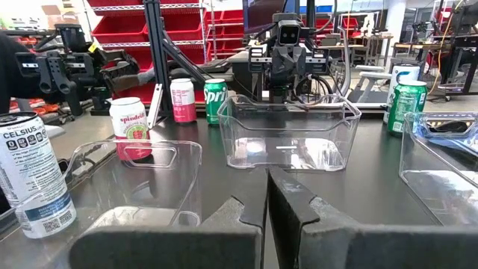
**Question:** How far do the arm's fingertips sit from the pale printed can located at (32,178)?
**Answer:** The straight-line distance between the gripper tips and the pale printed can located at (32,178) is 0.317 m.

